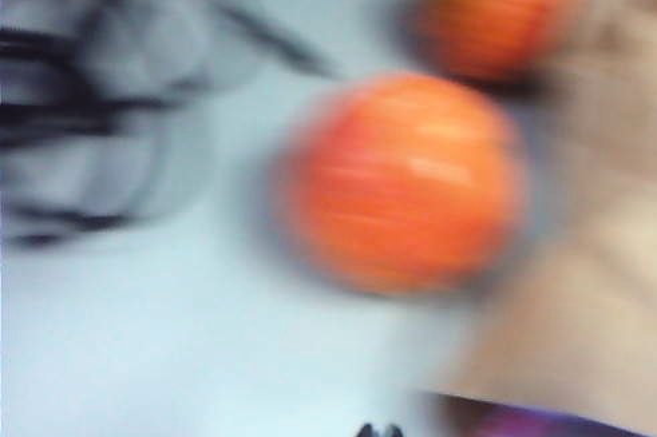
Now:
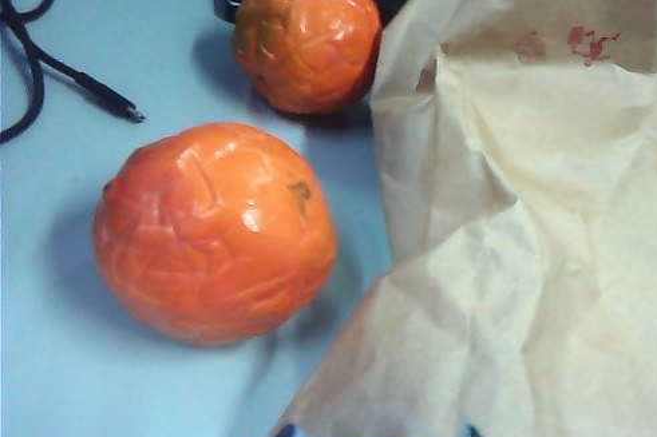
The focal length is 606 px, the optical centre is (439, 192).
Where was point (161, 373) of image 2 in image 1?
[342, 315]
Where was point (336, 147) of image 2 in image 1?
[504, 112]
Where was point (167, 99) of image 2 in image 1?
[347, 55]
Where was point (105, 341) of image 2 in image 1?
[293, 279]
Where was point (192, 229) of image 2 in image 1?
[390, 175]
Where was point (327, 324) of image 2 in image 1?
[494, 287]
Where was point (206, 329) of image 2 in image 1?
[392, 277]
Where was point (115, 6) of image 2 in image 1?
out of view
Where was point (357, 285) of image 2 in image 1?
[524, 252]
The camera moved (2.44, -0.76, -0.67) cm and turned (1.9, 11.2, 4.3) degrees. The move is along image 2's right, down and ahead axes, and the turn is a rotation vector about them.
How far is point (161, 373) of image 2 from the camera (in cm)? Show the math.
Same point in image 1: (342, 315)
Lens distortion: small
With the camera's turn undone = (342, 315) rotated by (-1.9, -11.2, -4.3) degrees = (225, 355)
Shift in x = 225 - 161 = 64 px
Pixels from centre = 225 - 439 = -214 px
Depth = (focal length * move right - pixels from centre * move ahead) / shift = (606 * 2.44 - (-214) * (-0.67)) / 64 = (1478.64 - 143.38) / 64 = 1335.26 / 64 = 20.9 cm
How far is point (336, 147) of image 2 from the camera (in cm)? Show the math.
Same point in image 1: (504, 112)
Lens distortion: small
With the camera's turn undone = (504, 112) rotated by (-1.9, -11.2, -4.3) degrees = (380, 132)
Shift in x = 380 - 336 = 44 px
Pixels from centre = 380 - 439 = -59 px
Depth = (focal length * move right - pixels from centre * move ahead) / shift = (606 * 2.44 - (-59) * (-0.67)) / 44 = (1478.64 - 39.53) / 44 = 1439.11 / 44 = 32.7 cm
